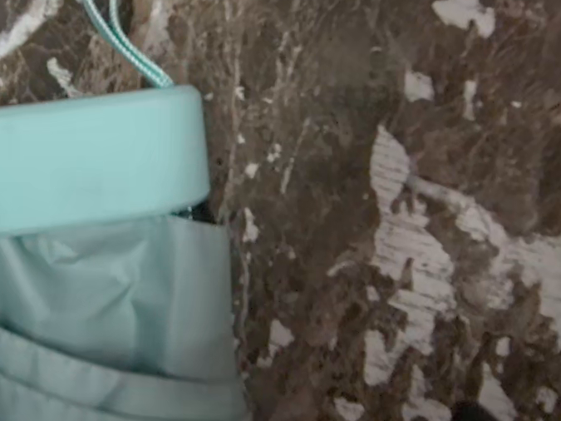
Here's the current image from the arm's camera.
> Between the folded teal umbrella @ (100, 361) and the spot at (122, 227), what's the distance? Reply in plain English.
Roughly 25 millimetres in a straight line.
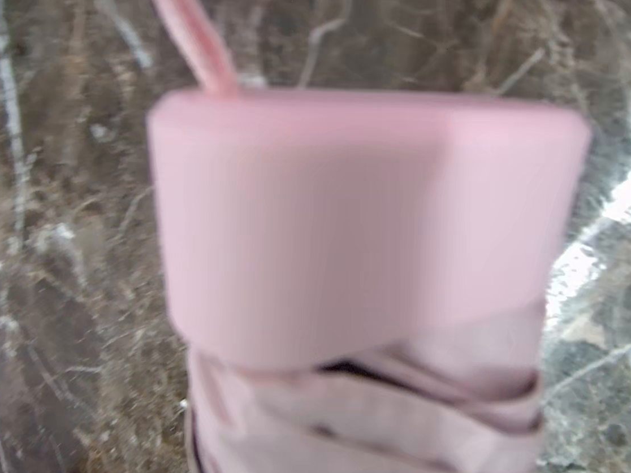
> Between the spot at (433, 8) and the spot at (117, 427), what's the distance? Reply in plain English.
Roughly 303 millimetres in a straight line.
